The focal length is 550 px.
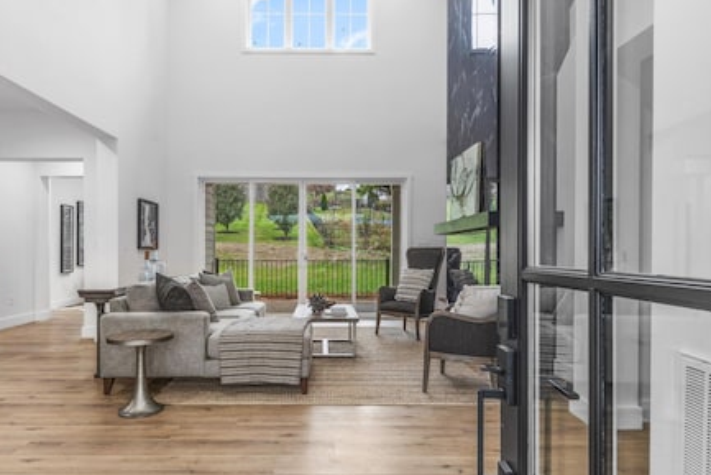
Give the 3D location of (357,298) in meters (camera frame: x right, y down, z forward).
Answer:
(0.01, 0.94, 8.37)

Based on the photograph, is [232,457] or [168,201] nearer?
[232,457]

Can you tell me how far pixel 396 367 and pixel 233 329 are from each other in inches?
60.2

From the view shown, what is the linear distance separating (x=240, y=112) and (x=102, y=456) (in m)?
6.31

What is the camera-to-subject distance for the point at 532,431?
0.85 metres

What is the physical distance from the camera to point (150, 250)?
22.9 feet

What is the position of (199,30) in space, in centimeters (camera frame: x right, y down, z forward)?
(-236, -310, 822)

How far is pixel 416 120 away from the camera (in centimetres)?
830

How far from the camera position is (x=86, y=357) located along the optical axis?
199 inches

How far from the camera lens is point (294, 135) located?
8.22m

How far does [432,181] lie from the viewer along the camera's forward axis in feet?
27.1

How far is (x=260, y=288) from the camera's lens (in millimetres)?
8382

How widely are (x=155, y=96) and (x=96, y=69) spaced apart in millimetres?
1989

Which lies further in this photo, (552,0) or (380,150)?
(380,150)

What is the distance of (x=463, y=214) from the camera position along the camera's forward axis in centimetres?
686

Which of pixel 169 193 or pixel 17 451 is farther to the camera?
pixel 169 193

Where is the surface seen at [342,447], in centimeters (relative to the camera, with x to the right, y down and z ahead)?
(-7, 110, 282)

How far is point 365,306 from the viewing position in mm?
8323

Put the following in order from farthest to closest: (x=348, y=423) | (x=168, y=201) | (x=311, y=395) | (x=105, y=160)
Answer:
(x=168, y=201)
(x=105, y=160)
(x=311, y=395)
(x=348, y=423)

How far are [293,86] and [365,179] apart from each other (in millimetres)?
1780

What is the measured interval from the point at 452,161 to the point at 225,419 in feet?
17.9

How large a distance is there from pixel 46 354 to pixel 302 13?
237 inches

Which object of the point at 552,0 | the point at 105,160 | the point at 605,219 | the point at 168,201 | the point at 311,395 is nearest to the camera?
the point at 605,219
